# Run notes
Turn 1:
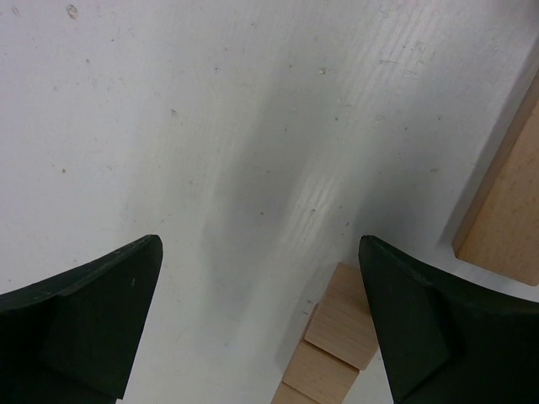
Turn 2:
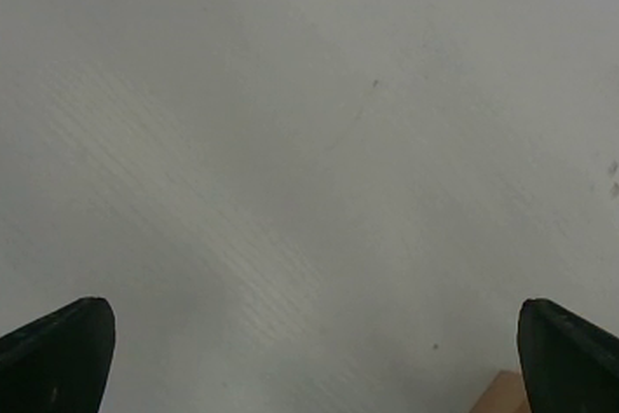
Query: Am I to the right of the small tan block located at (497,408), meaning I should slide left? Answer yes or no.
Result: no
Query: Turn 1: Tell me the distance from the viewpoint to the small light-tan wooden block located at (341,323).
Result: Its depth is about 140 mm.
